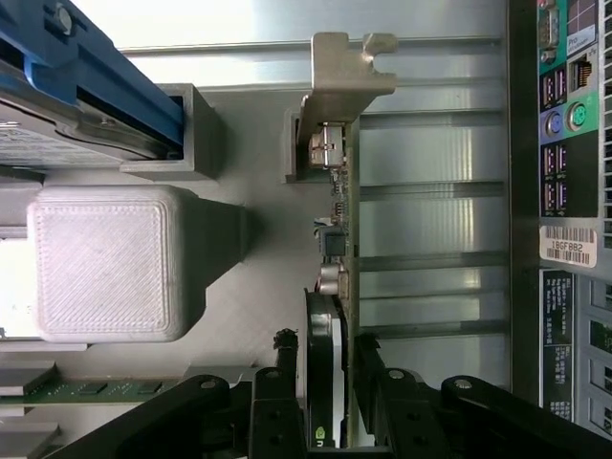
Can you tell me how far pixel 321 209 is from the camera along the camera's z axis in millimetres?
205

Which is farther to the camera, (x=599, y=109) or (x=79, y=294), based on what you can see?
(x=599, y=109)

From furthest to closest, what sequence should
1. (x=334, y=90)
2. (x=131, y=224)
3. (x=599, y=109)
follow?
(x=599, y=109) → (x=334, y=90) → (x=131, y=224)

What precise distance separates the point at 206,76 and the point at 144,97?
3.51 inches

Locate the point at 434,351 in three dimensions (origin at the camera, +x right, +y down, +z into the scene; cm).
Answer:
(7.4, 6.7, 21.5)

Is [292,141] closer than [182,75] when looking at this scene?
Yes

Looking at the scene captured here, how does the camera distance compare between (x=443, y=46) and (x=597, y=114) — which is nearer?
(x=597, y=114)

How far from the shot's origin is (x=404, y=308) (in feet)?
0.70

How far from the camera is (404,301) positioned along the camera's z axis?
21.4 centimetres

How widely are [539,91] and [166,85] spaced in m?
0.18

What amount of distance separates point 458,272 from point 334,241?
108 mm

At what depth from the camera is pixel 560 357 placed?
0.20m

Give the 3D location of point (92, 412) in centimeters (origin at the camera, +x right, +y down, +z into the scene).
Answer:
(-11.9, 10.0, 20.8)

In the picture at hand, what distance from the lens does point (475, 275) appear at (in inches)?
8.32

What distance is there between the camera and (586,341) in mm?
192

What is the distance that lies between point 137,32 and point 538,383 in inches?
11.40

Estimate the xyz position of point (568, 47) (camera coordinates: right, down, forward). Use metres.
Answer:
(0.120, -0.085, 0.169)

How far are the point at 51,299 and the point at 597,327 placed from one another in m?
0.23

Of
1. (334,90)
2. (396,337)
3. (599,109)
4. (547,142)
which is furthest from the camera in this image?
(396,337)

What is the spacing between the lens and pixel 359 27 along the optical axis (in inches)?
8.00

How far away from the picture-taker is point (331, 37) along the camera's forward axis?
0.08 metres

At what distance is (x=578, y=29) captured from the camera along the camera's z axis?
0.535ft

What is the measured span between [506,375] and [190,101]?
22.1 centimetres
